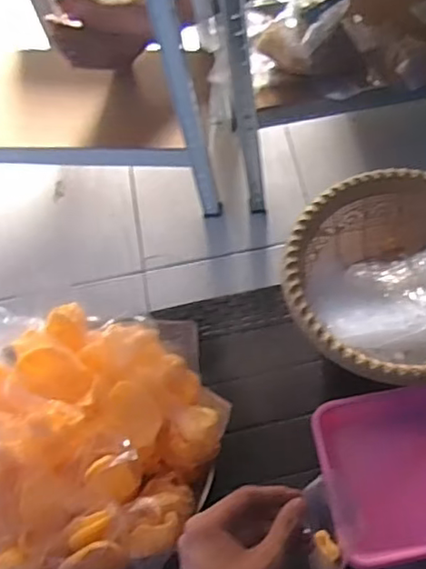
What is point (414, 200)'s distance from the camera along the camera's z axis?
747mm

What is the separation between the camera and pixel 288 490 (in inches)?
18.51

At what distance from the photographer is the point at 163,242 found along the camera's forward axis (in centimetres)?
148.8

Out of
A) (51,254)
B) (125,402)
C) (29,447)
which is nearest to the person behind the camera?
(29,447)

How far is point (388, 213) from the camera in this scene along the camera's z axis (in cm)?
77.0

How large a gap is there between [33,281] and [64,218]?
7.55 inches

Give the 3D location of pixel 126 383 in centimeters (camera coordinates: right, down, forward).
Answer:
(-8.8, 10.5, 64.0)

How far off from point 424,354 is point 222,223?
858mm

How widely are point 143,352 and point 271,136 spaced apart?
110.1 cm

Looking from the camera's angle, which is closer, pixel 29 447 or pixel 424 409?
pixel 29 447

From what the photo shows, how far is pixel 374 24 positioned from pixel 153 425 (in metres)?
1.03

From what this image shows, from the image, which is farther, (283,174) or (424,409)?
(283,174)

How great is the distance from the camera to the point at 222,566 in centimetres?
39.4

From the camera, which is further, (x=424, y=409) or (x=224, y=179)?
(x=224, y=179)

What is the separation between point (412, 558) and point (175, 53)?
3.021 ft

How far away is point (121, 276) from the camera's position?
1.46 m

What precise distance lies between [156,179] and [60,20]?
0.41 meters

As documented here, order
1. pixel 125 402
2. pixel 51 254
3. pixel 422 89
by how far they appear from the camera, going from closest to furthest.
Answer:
pixel 125 402
pixel 422 89
pixel 51 254

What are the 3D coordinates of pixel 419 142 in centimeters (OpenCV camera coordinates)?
(53.6, -36.7, 153.5)

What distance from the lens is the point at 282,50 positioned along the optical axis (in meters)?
1.18

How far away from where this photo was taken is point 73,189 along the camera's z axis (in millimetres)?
1603

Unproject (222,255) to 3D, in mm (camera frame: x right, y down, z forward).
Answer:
(29, -64, 1432)

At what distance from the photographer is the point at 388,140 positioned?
156.5cm
